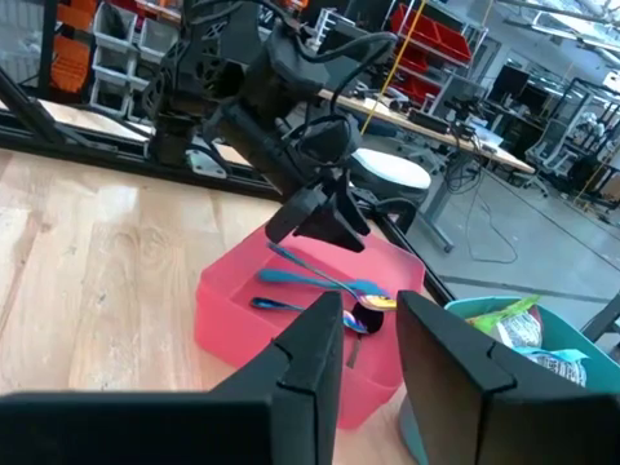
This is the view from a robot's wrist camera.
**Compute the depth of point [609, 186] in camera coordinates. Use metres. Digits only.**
4.99

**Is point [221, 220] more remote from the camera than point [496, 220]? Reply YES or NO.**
NO.

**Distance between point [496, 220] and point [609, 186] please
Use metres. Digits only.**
2.10

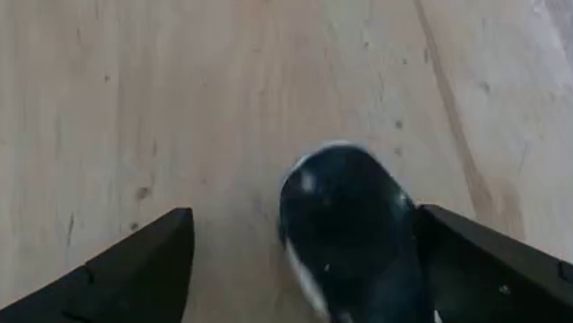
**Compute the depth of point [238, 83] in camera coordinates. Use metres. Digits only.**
0.12

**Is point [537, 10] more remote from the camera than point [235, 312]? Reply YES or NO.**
YES.

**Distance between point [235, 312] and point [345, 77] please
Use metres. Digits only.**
0.07

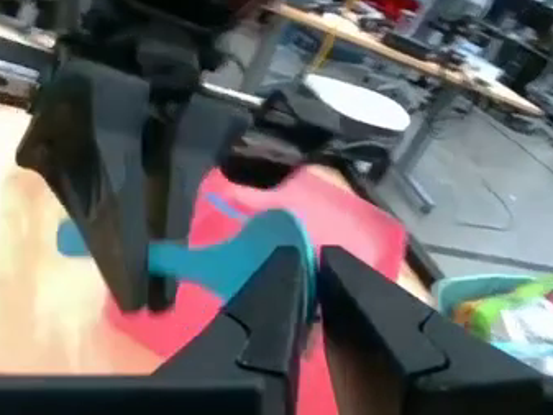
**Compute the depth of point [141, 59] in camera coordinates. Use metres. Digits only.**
0.19

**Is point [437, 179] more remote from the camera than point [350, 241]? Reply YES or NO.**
YES.

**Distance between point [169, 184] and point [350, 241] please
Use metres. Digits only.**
0.39

